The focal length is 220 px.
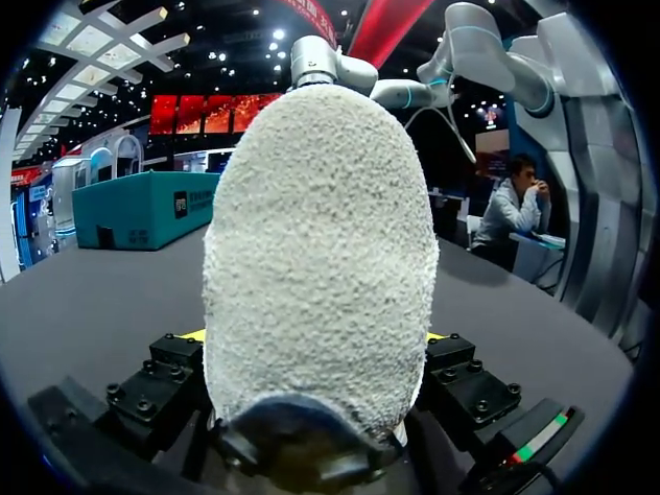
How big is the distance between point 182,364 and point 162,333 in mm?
112

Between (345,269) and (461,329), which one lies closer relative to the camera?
(345,269)

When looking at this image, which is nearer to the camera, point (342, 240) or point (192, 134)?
point (342, 240)

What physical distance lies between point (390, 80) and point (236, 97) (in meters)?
5.47

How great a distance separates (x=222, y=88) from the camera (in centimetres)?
394.5

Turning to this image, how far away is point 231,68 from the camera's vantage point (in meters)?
3.73

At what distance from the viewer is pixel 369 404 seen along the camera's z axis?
4.7 centimetres

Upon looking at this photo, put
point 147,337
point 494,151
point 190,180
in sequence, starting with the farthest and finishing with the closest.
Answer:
point 494,151, point 190,180, point 147,337

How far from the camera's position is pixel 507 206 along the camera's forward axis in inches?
40.25

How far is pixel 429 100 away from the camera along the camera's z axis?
1.811ft

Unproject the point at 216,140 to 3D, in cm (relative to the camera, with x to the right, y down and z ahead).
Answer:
(-270.0, -258.3, 436.5)

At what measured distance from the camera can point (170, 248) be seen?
0.33 metres

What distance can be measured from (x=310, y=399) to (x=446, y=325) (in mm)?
167

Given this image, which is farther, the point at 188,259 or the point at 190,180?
the point at 190,180

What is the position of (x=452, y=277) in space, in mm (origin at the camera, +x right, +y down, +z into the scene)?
(171, 41, 272)

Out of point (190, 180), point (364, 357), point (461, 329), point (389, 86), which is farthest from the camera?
point (389, 86)

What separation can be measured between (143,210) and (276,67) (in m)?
6.00

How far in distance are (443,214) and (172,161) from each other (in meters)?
5.79

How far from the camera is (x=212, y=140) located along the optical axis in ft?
14.21

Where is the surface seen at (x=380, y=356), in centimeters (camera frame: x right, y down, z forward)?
(1.2, 2.6, 4.8)

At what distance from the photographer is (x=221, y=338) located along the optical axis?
4.9cm

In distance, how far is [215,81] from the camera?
12.432 ft

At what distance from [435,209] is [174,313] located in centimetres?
286.5
